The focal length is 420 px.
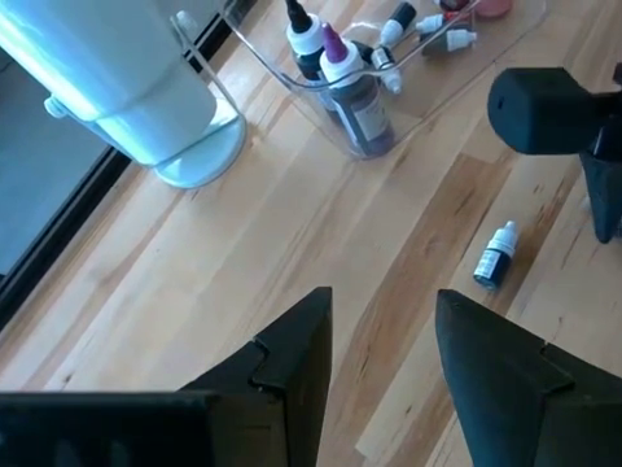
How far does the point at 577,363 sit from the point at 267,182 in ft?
1.16

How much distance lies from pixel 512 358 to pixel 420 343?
0.23 m

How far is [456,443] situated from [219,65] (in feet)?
1.47

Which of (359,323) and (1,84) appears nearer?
(359,323)

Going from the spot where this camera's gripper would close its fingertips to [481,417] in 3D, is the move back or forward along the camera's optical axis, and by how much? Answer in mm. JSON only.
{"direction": "back", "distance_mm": 31}

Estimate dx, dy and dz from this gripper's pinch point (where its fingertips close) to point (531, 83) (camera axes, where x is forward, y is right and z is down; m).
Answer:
(0.099, 0.094, -0.098)

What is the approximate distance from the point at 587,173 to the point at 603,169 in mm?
19

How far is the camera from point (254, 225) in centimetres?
38.4

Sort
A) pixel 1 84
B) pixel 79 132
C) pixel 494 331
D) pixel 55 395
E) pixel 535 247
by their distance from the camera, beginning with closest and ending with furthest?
pixel 55 395
pixel 494 331
pixel 535 247
pixel 79 132
pixel 1 84

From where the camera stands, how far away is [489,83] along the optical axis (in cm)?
35.0

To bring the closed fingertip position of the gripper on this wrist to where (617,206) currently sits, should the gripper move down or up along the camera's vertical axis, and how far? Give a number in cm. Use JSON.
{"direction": "up", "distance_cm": 3.6}

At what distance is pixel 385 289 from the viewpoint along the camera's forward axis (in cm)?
31.2

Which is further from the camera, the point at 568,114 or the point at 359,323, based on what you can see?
the point at 359,323

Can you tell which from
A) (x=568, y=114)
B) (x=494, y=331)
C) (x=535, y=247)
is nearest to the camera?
(x=494, y=331)

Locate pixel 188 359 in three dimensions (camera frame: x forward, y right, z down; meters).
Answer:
(0.353, -0.099, 0.104)

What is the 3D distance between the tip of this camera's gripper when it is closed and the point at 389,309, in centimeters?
20.4

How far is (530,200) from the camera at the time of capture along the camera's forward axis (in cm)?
29.6

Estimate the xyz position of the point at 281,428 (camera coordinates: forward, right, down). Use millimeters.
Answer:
(57, -4, 26)

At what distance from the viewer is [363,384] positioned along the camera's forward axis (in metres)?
0.29

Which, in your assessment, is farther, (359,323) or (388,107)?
(388,107)

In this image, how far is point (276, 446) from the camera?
0.05m

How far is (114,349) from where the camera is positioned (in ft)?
1.27

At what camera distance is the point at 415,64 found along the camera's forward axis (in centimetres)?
38.7

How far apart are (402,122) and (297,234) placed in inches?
5.34

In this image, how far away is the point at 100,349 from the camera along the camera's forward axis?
15.48 inches

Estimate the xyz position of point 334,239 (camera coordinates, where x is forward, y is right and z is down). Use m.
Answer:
(0.347, 0.021, 0.005)

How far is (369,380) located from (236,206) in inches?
7.93
